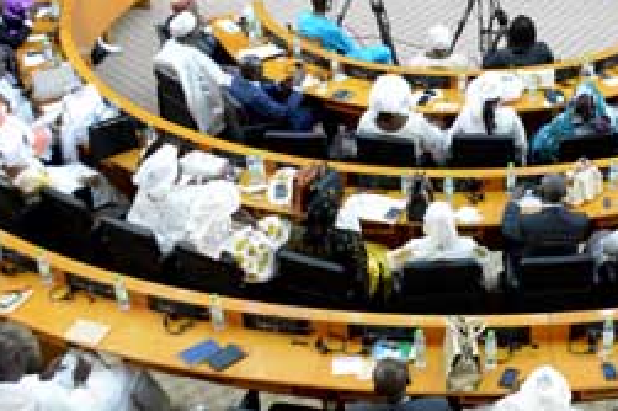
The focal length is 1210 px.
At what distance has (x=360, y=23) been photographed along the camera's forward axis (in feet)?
44.1

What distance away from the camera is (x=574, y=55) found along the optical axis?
39.9ft

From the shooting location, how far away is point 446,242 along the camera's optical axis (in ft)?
24.8

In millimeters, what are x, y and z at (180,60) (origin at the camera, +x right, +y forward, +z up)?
(-1048, 10217, 1208)

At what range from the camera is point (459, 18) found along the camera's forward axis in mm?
13331

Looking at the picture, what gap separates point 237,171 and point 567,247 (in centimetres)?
259

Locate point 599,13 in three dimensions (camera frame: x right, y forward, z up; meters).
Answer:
(3.23, 13.19, 2.14)

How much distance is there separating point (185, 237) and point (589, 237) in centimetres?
269

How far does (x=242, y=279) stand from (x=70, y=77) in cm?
329

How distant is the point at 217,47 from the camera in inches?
440

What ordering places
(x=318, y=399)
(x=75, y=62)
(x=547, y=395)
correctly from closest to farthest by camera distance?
(x=547, y=395) < (x=318, y=399) < (x=75, y=62)

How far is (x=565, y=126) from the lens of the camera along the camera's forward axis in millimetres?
9028

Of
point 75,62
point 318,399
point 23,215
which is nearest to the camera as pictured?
point 318,399

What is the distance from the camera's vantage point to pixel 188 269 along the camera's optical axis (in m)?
8.06

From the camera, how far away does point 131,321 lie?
7409mm

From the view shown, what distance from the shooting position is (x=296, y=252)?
787 centimetres

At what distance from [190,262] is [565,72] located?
3831 millimetres

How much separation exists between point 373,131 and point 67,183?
2257 millimetres

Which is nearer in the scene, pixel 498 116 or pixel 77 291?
pixel 77 291

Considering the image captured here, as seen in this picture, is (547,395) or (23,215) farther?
(23,215)

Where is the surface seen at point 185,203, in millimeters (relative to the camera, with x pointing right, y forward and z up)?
(-805, 8246, 21)

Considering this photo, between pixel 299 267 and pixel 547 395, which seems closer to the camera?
pixel 547 395

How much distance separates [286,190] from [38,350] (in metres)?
2.19
